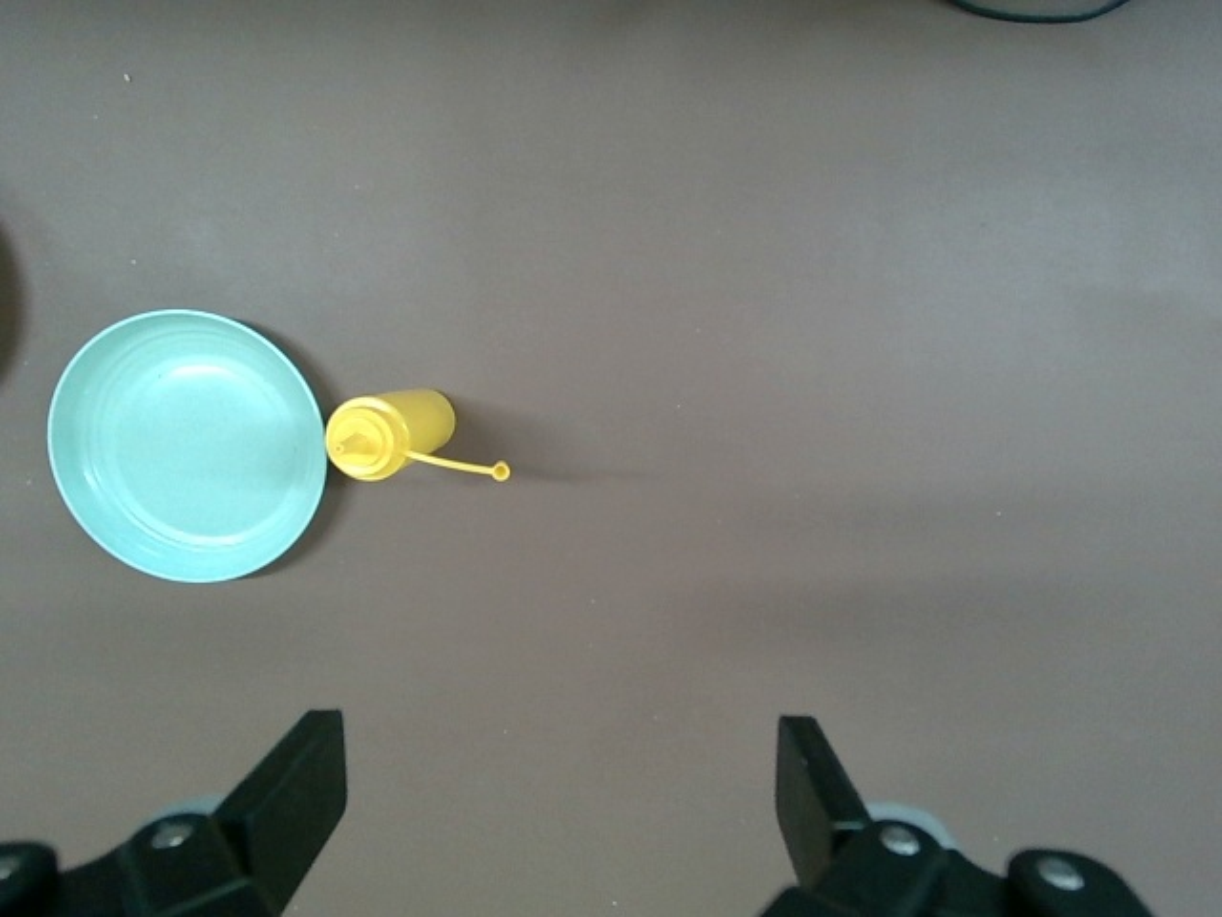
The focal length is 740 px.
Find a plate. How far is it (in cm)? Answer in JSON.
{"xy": [184, 428], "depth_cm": 54.6}
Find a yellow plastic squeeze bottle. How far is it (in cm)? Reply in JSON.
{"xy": [379, 434], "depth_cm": 40.9}
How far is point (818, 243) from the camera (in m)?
0.545
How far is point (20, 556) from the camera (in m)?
0.563
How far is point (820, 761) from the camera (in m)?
0.126
